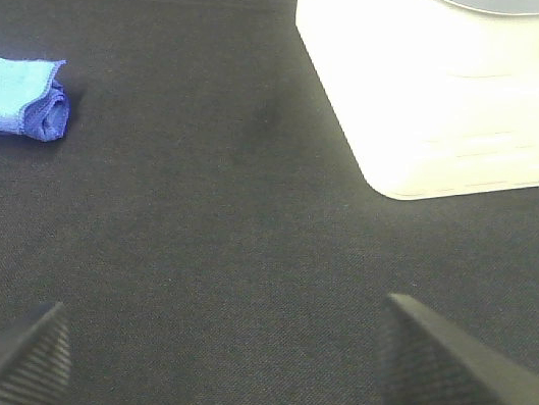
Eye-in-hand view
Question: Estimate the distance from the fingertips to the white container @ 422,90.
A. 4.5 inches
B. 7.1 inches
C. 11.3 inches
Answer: C

